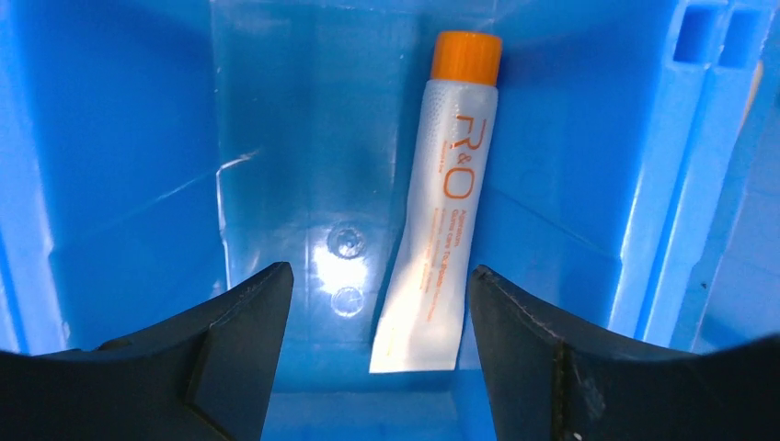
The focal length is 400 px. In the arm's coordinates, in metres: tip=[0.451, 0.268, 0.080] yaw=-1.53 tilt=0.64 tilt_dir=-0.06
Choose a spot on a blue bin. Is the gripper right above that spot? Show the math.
Blue bin: at (210, 118)
Where the gripper would land: (370, 233)
Error right in the image ≈ -0.071 m
Error up in the image ≈ 0.057 m
Image right, in the arm's axes = (cos(yaw), sin(yaw)) = (cos(-1.53), sin(-1.53)) = (0.041, -0.999)
Image up, in the arm's axes = (-sin(yaw), cos(yaw)) = (0.999, 0.041)
Move = error right × image right + error up × image up = -0.071 × (0.041, -0.999) + 0.057 × (0.999, 0.041) = (0.054, 0.073) m
New position = tip + move = (0.451, 0.268) + (0.054, 0.073) = (0.505, 0.341) m
Length of the move = √(0.054² + 0.073²) = 0.091 m
Lined up (within 0.02 m)? 0.091 ≥ 0.02, so no
